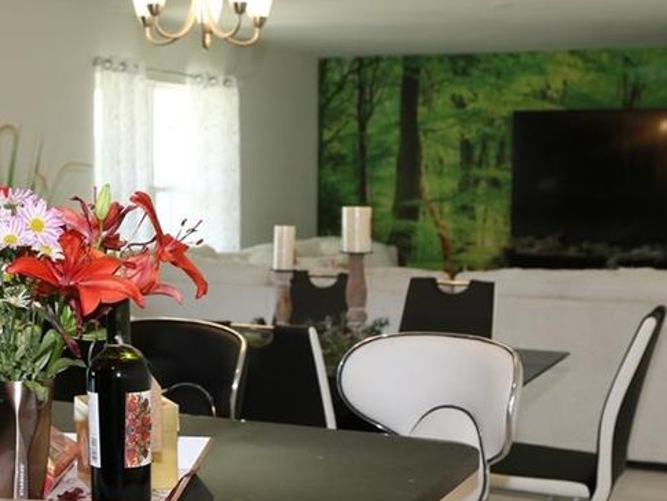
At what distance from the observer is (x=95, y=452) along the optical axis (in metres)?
1.42

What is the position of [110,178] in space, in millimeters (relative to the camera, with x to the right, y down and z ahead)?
(-1441, -468, 8032)

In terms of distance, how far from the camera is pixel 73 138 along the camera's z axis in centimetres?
774

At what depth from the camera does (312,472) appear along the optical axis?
5.68ft

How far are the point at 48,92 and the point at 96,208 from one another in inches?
246

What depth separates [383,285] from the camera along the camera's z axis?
5.97 meters

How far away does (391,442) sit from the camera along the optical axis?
6.39ft

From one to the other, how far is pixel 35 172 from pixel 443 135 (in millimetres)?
4833

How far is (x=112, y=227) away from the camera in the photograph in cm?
153

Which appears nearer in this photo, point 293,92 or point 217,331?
point 217,331

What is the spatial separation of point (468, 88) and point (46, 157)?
187 inches

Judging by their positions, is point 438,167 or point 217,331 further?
point 438,167

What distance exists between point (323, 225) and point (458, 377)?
28.0 ft

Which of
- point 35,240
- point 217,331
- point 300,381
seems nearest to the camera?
point 35,240

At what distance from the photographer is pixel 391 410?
3.10m

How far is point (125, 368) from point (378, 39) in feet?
28.4

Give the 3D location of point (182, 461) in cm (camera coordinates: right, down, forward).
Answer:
(-21, 29, 172)

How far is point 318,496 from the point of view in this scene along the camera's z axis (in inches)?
63.3

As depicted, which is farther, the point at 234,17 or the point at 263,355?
the point at 234,17

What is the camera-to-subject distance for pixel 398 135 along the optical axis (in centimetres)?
1140

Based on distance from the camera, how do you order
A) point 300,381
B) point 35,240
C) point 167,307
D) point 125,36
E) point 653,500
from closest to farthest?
point 35,240 < point 300,381 < point 653,500 < point 167,307 < point 125,36

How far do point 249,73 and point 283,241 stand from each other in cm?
625

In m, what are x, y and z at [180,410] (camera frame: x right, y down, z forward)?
(-0.34, 0.36, 2.77)
